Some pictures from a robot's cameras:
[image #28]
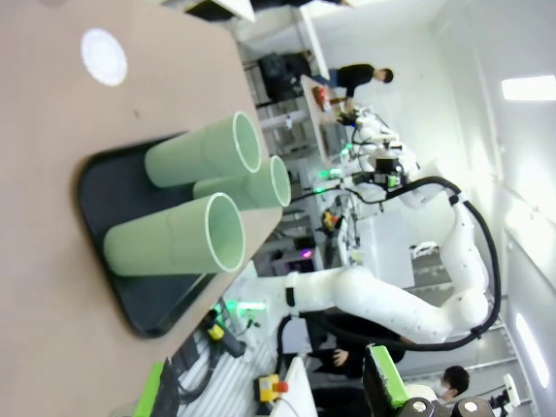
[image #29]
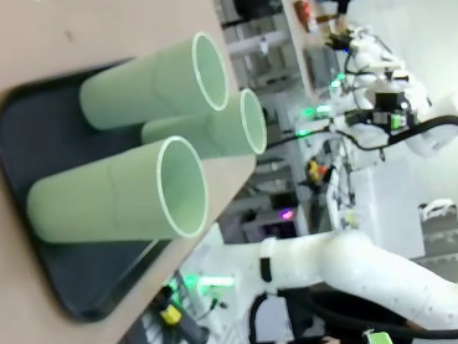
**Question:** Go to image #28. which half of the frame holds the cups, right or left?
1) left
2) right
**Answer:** 1)

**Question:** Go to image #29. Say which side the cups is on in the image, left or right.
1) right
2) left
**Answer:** 2)

